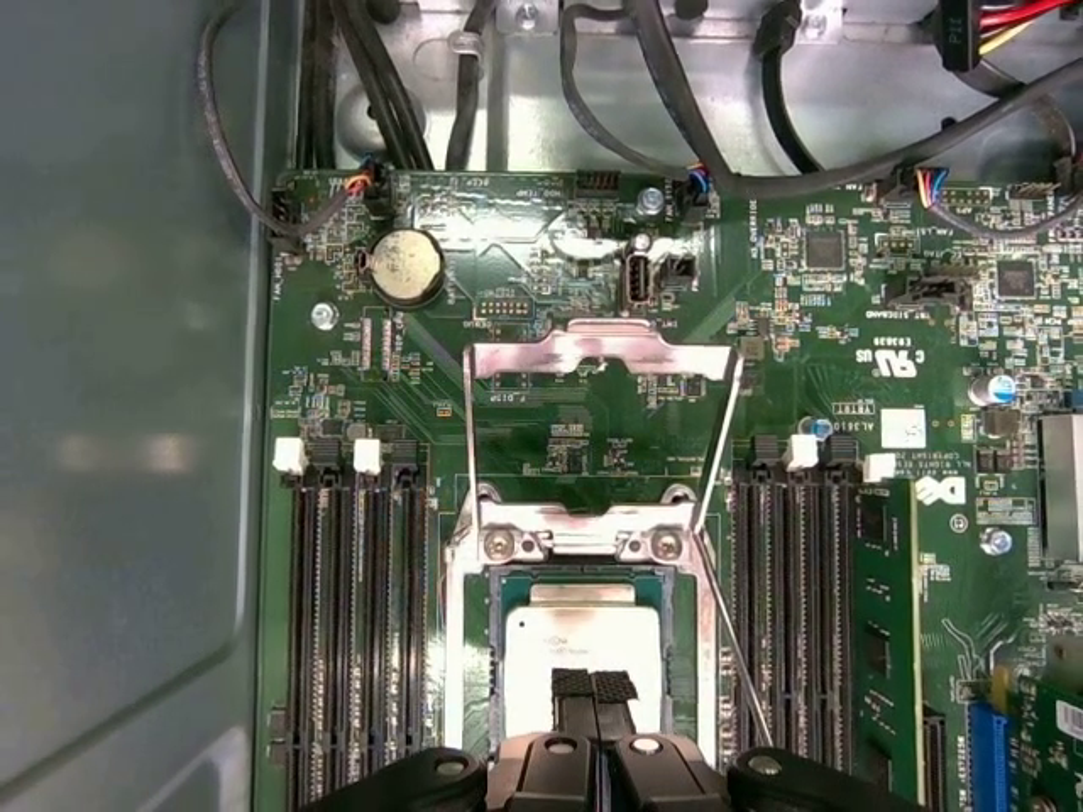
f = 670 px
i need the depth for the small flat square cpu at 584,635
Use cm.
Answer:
18.1 cm
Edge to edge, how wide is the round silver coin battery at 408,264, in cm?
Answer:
2.2 cm
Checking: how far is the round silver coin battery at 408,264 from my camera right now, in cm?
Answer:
18.9 cm
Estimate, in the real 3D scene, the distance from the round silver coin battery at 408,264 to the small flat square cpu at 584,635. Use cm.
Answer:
11.3 cm
